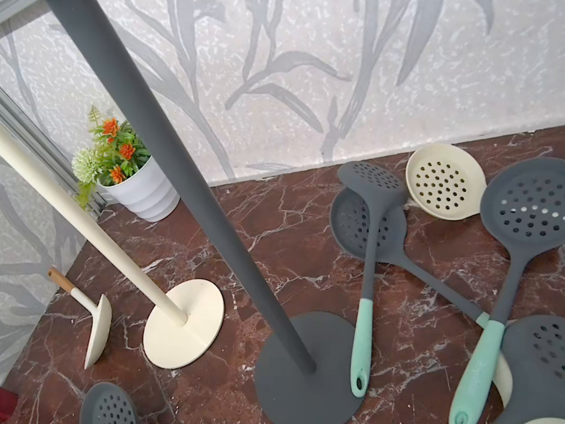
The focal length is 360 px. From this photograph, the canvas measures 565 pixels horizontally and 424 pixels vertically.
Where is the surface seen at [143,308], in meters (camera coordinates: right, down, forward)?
(-0.238, 0.154, 0.589)

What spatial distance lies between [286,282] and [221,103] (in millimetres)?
322

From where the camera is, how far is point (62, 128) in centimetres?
76.4

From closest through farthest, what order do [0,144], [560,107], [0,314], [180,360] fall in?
[0,144] < [180,360] < [560,107] < [0,314]

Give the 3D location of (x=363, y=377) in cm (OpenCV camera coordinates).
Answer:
(8.5, 16.6, 37.7)

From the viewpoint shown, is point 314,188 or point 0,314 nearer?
point 314,188

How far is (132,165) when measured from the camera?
64.9cm

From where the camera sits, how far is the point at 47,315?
668 mm

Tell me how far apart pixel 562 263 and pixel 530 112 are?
9.54 inches

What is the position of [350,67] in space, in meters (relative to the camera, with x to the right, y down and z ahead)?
(0.097, -0.193, 0.565)

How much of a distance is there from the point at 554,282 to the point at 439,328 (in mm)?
122

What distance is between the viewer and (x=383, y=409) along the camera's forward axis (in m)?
0.365

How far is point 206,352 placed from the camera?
486 millimetres

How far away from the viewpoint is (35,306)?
742mm

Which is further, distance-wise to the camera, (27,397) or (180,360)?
(27,397)

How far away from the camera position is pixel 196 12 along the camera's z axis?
0.551 metres

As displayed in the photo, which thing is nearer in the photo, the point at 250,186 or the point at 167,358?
the point at 167,358

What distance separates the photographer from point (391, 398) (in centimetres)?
36.9

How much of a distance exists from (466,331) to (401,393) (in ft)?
0.306

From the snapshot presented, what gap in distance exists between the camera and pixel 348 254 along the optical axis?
0.509 metres

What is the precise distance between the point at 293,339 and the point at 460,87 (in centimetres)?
41.9

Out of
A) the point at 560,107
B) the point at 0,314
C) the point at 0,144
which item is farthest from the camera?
the point at 0,314

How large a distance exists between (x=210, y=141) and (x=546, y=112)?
535mm
